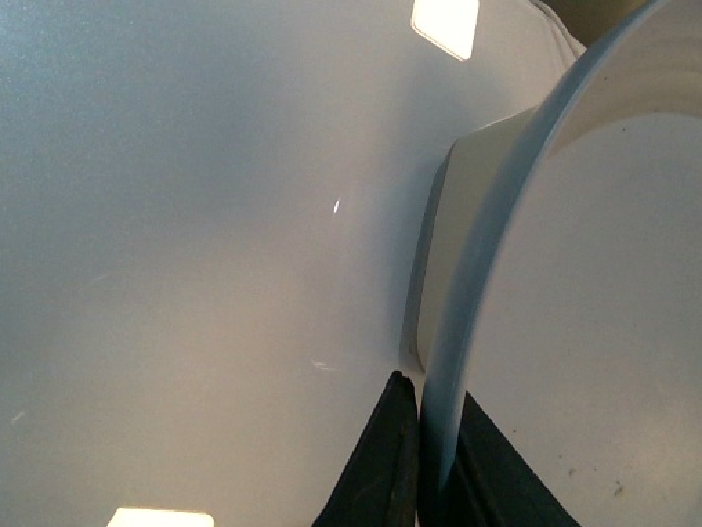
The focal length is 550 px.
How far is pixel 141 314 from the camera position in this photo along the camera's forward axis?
37.8 centimetres

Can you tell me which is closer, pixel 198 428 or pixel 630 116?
pixel 630 116

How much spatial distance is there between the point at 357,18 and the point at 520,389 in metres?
0.466

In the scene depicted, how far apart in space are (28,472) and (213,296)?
0.512 ft

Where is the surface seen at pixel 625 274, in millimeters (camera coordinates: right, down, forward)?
(70, 3, 137)

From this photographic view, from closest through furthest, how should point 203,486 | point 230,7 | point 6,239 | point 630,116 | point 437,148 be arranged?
point 630,116 → point 6,239 → point 203,486 → point 230,7 → point 437,148

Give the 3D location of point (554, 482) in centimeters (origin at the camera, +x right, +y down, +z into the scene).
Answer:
(4.9, 5.3, 13.0)

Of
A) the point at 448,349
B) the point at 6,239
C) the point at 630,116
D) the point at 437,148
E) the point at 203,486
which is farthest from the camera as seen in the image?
the point at 437,148

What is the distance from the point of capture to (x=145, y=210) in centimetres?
38.8

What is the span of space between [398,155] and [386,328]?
161mm

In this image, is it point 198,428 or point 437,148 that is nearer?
point 198,428

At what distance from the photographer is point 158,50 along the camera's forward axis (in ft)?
1.336

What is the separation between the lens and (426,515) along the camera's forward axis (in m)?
0.086

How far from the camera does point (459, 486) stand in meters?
0.073

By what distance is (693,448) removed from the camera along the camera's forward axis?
0.528 feet

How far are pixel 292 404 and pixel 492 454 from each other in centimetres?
36.8

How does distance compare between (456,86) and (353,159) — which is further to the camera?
(456,86)

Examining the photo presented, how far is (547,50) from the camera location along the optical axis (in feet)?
2.182

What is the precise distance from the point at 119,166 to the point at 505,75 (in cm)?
43.0

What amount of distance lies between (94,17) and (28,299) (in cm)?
19.8

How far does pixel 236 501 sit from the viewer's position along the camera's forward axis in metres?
0.396

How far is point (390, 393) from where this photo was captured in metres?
0.087

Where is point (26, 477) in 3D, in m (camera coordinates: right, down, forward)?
(-0.193, 0.128, 0.331)
